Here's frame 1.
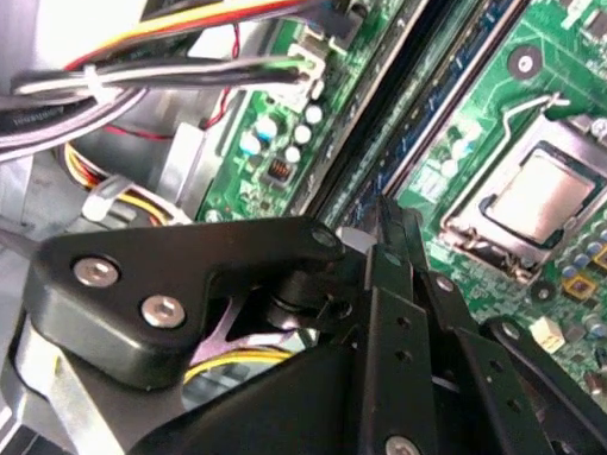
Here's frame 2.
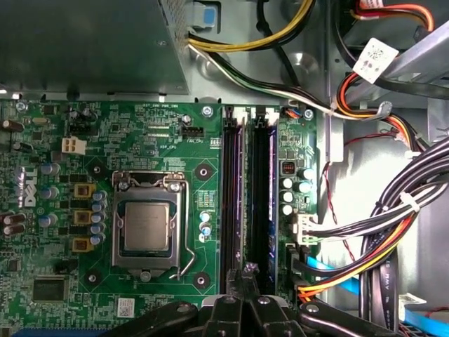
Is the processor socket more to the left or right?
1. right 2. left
2
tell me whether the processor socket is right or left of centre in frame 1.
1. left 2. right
2
